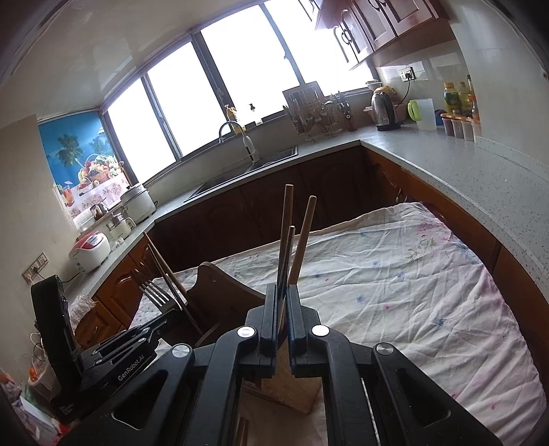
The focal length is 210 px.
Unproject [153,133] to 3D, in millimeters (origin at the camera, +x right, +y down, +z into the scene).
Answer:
(-1267, -1026, 1683)

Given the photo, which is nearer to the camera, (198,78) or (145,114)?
(198,78)

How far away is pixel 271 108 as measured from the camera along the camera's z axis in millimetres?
1536

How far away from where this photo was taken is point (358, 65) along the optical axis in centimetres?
100.1

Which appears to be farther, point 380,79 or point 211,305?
point 380,79

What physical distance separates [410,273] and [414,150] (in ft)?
1.706

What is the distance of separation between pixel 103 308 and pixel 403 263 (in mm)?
1256

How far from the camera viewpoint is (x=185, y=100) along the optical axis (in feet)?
5.036

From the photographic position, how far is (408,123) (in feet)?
3.238

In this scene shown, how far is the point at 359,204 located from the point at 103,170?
7.628 feet

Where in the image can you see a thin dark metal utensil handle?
(287,254)

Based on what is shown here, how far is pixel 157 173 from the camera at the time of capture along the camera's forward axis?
1.878 metres

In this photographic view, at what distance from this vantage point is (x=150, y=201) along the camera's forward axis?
1602 millimetres

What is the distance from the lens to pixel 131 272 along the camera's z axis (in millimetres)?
1031

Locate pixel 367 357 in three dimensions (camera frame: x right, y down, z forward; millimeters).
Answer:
(31, 43, 61)

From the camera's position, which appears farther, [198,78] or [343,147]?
[198,78]

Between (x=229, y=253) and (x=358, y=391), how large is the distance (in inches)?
55.85

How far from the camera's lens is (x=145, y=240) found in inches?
47.72
